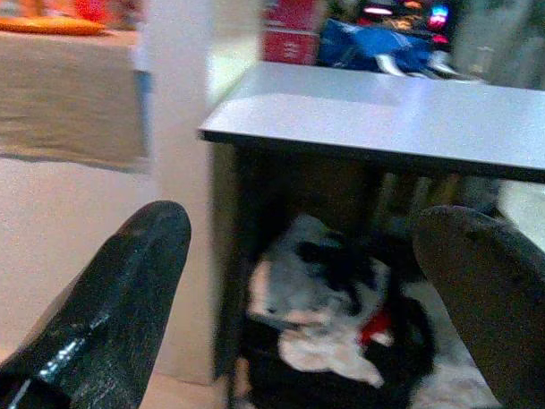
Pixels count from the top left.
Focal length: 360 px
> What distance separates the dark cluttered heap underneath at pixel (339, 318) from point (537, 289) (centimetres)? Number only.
86.7
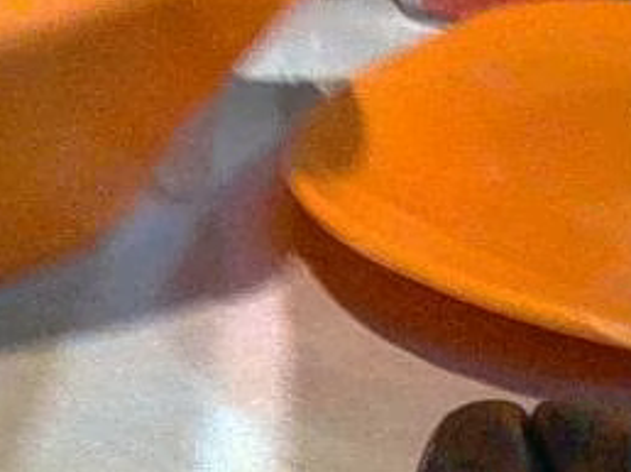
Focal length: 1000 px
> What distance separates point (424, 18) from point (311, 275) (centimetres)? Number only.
24.6
